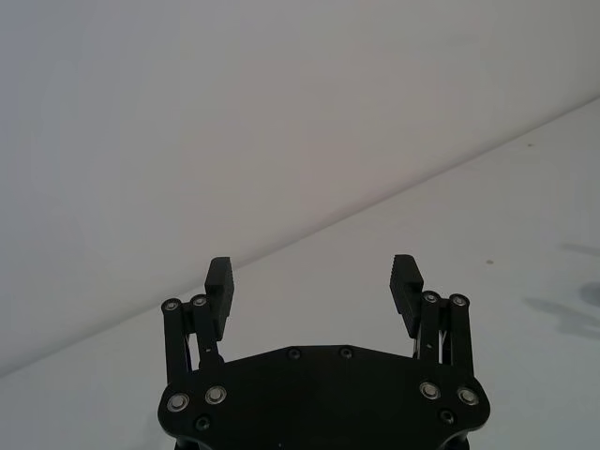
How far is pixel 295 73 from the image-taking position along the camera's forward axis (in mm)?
334

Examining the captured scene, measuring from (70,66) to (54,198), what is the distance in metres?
0.110

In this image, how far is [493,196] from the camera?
1.294 feet

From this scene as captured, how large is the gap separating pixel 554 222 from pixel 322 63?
26.3 cm

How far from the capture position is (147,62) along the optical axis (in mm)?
290

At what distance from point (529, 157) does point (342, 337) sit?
0.327 metres

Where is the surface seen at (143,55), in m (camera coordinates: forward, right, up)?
(0.287, -0.122, 0.134)

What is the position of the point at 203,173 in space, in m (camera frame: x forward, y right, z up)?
(0.350, -0.090, 0.050)

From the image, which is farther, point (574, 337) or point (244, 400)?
point (574, 337)

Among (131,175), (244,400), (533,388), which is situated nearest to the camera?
(244,400)

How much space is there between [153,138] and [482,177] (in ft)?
1.176

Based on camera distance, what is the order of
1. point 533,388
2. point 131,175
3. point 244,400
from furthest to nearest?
point 131,175
point 533,388
point 244,400

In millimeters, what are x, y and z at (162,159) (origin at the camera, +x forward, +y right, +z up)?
(331, -123, 60)

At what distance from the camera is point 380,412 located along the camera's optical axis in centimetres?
8.6

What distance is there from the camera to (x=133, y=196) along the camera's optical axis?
13.33 inches

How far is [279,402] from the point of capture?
0.290ft

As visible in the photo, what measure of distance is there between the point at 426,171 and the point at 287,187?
0.596 feet

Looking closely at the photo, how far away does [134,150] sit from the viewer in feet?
1.048

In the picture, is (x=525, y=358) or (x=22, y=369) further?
(x=22, y=369)

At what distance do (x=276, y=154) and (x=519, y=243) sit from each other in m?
0.243

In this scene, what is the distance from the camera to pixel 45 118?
0.283 metres

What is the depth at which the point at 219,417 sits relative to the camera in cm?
8.6
